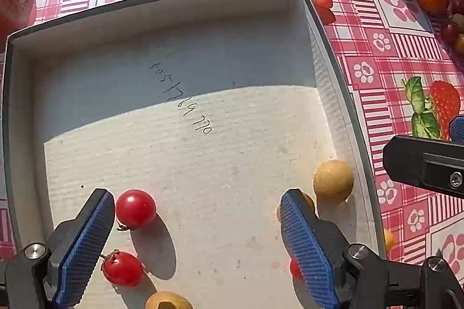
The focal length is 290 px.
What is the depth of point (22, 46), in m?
0.17
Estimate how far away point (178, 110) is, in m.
0.18
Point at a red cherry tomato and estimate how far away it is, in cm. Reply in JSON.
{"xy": [135, 208], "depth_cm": 14.8}
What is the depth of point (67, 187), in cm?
16.7
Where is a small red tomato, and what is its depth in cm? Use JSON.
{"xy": [122, 268], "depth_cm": 14.0}
